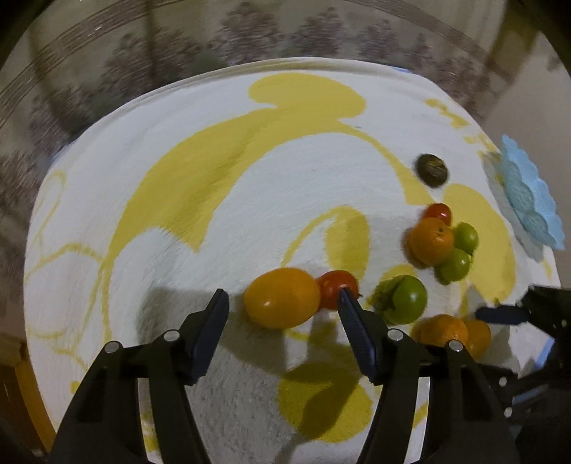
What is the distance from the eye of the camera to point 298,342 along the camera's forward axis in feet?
0.414

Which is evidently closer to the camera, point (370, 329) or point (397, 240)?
point (370, 329)

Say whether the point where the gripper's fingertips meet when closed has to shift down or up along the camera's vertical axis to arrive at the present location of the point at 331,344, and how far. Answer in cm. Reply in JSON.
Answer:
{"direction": "down", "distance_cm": 3.6}

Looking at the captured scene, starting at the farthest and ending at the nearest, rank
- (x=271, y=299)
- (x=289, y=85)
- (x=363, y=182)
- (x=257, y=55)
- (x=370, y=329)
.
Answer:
(x=257, y=55), (x=289, y=85), (x=363, y=182), (x=271, y=299), (x=370, y=329)

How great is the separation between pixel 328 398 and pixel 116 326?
0.505 ft

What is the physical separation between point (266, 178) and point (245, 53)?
308mm

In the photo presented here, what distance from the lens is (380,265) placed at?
154mm

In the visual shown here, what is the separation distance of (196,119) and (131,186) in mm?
101

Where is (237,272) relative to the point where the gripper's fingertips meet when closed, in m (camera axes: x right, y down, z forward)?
(-0.030, -0.010, 0.011)

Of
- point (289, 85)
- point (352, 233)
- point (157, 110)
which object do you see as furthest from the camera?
point (289, 85)

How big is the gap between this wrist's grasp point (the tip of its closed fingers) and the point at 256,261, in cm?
3.0

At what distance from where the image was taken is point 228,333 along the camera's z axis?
0.408ft

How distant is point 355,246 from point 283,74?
27.7 centimetres

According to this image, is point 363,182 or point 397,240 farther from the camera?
point 363,182

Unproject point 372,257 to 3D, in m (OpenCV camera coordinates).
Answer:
(0.068, 0.017, 0.156)

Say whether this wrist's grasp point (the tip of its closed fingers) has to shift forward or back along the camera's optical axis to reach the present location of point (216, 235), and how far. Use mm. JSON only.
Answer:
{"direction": "forward", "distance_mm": 19}

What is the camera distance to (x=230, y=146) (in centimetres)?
18.4

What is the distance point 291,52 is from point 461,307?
0.470 m

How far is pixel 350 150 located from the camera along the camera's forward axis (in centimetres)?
19.8

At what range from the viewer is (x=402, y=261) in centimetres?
15.7

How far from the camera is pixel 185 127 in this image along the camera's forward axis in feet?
0.630

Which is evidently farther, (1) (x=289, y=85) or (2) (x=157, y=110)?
(1) (x=289, y=85)

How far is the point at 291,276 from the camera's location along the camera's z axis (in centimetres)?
11.4

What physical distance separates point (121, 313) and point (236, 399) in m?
0.098

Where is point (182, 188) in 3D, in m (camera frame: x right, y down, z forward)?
(-0.081, -0.037, 0.159)

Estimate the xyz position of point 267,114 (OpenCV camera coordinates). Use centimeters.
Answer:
(-1.7, -12.9, 20.9)

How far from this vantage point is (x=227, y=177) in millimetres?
170
